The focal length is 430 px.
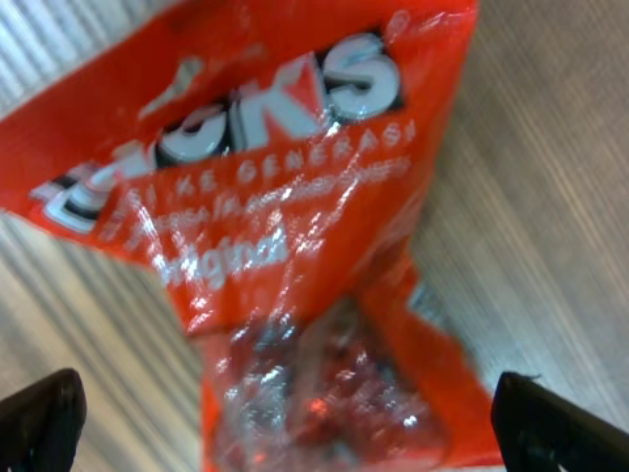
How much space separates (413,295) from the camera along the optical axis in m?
0.146

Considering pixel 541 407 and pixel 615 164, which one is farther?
pixel 615 164

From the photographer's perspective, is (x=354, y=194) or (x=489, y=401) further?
(x=489, y=401)

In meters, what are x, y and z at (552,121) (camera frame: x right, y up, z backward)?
(0.071, 0.035, -0.132)

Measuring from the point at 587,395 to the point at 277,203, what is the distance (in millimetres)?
134

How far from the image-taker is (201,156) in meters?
0.088

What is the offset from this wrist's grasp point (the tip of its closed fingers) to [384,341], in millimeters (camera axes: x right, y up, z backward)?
(30, -1, -52)

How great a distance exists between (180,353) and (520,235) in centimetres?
12.6

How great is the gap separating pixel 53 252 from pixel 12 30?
7.7 cm

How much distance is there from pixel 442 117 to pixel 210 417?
13.4 cm

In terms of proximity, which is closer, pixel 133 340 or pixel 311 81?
pixel 311 81

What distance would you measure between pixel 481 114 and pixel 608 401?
10.8 centimetres

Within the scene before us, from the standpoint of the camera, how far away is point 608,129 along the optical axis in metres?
0.131

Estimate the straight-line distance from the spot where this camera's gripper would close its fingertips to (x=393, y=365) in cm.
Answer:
6.3

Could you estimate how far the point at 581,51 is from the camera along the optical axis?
0.127 metres

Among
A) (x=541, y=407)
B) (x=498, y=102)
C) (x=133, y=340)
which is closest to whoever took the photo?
(x=541, y=407)

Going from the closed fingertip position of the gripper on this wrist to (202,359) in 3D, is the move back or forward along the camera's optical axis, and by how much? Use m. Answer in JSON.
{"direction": "forward", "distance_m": 0.062}

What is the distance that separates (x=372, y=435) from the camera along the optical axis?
147mm

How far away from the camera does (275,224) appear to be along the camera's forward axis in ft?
0.292

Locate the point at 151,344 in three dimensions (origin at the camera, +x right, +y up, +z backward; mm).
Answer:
(-62, -41, -158)

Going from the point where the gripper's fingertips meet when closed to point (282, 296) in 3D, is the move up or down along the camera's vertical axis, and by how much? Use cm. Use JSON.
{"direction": "up", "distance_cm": 2.1}

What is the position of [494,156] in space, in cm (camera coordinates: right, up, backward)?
(5.6, 2.5, -13.5)

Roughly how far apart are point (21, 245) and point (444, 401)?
0.164m

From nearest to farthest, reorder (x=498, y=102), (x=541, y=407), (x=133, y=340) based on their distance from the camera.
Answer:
1. (x=541, y=407)
2. (x=498, y=102)
3. (x=133, y=340)

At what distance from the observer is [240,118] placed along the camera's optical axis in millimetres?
88

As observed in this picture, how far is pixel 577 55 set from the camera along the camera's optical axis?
127 mm

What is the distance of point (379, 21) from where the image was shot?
8.5cm
